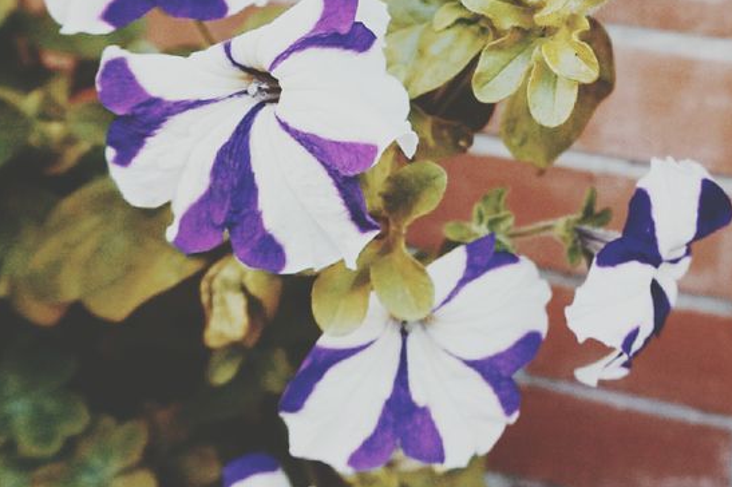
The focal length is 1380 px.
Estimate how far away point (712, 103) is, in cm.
58.0
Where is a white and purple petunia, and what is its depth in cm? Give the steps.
Location: (262, 131)
Opposite edges: (118, 183), (395, 80)
Apparent size = √((395 − 118)² + (183 − 80)²) = 296 px
True size ≈ 7.5 cm
Depth = focal length × true size ÷ apparent size = 1380 × 7.5 ÷ 296 = 35.0 cm
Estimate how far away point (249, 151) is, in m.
0.352
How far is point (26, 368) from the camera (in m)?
0.526
